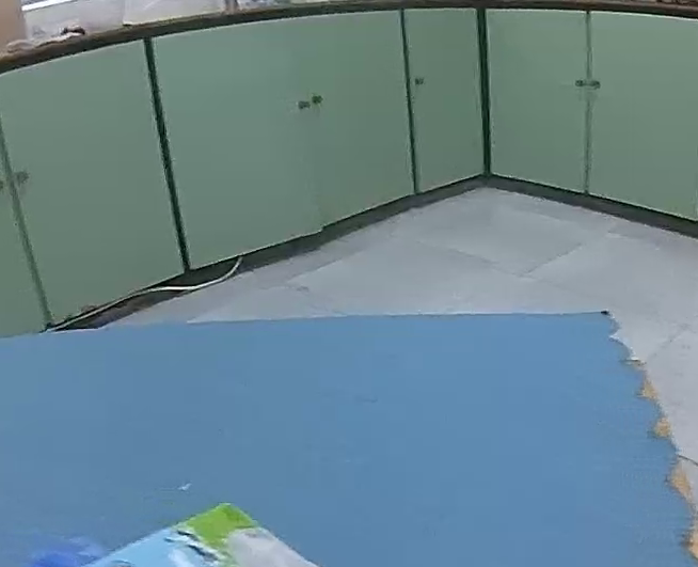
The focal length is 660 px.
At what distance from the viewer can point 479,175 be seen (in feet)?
8.68

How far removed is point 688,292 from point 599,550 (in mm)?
1634

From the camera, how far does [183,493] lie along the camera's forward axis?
0.30 meters

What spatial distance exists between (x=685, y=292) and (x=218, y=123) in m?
1.38

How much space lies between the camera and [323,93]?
2016mm

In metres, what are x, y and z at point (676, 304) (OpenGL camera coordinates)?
(0.854, -0.029, -1.572)

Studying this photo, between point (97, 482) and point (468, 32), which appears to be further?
point (468, 32)

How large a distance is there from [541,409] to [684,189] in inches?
78.67

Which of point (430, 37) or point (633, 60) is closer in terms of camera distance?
point (633, 60)

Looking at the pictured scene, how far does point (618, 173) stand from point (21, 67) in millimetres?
1906

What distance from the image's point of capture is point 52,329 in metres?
1.62

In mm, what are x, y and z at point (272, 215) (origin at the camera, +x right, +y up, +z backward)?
(-232, 212, -2007)

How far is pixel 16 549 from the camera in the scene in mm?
273

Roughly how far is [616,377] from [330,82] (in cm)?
182.1

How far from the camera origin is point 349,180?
2.17 meters

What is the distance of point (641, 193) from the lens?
84.25 inches

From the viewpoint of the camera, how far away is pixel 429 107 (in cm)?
235.0

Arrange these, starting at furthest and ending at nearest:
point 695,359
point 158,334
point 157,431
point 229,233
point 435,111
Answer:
1. point 435,111
2. point 229,233
3. point 695,359
4. point 158,334
5. point 157,431

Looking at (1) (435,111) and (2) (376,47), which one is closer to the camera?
(2) (376,47)

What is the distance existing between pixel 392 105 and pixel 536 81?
0.57 metres

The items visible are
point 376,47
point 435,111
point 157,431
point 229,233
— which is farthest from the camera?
point 435,111

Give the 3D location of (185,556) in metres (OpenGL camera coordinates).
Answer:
(-0.046, -0.075, -0.167)

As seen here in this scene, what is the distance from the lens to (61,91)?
4.887 ft
